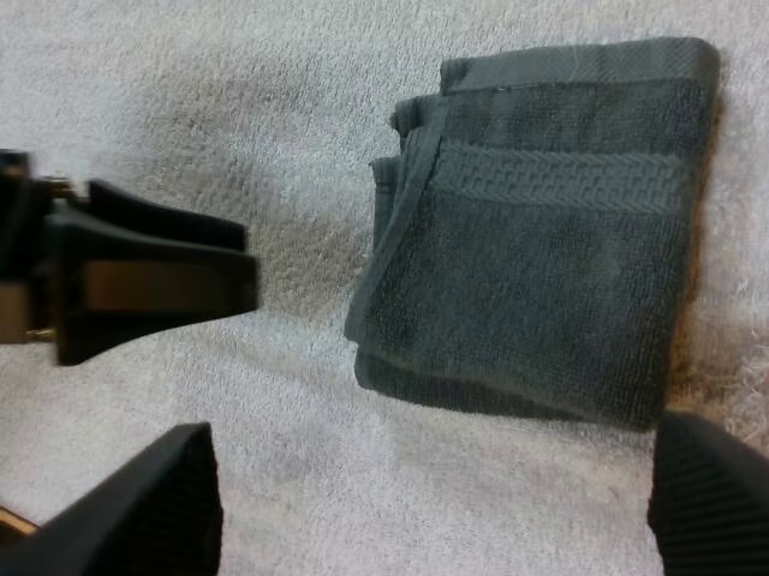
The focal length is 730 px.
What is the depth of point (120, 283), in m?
0.266
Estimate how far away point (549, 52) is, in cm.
34.3
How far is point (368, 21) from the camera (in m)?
0.409
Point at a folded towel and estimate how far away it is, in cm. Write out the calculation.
Position in the image: (552, 289)
Endpoints: (498, 414), (558, 46)
Size in pixels = √((558 − 498)² + (414 − 46)²) = 373 px
True size ≈ 17.2 cm
Distance = focal length × true size / size in pixels = 730 × 17.2 / 373 = 33.7 cm
